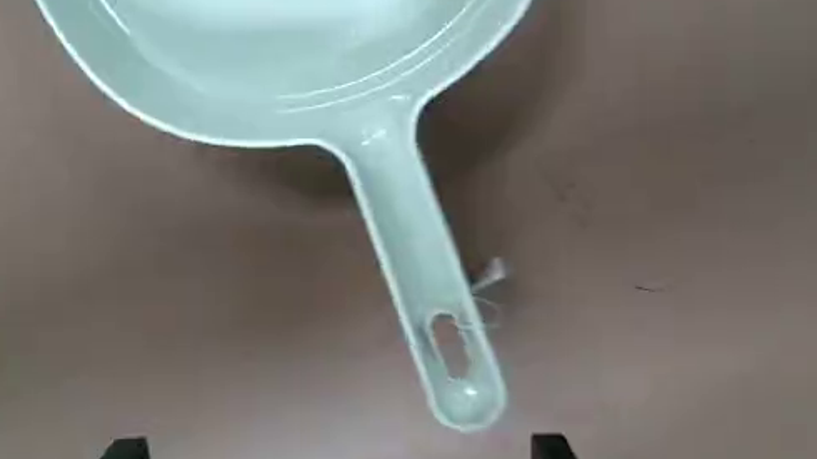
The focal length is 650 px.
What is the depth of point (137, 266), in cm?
33.0
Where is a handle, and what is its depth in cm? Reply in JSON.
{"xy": [382, 157], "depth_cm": 25.0}
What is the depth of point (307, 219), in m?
0.33
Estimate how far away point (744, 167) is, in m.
0.32
